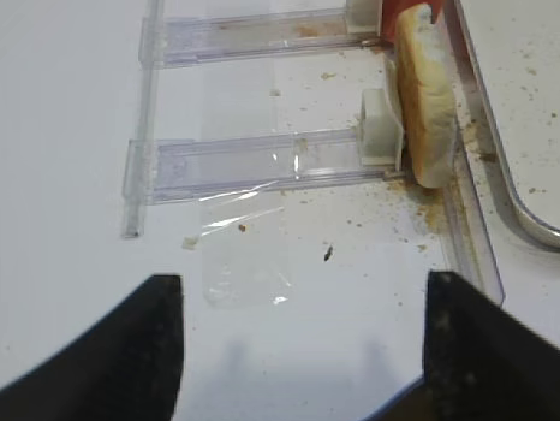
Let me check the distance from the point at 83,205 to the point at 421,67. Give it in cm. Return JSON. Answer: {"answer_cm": 19.6}
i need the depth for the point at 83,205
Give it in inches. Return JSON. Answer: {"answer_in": 12.9}
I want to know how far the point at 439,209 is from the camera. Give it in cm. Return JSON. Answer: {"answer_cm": 30.8}
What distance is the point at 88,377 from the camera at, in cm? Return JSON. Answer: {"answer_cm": 8.1}
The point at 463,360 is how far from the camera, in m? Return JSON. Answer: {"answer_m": 0.095}
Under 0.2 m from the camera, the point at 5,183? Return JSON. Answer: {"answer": false}
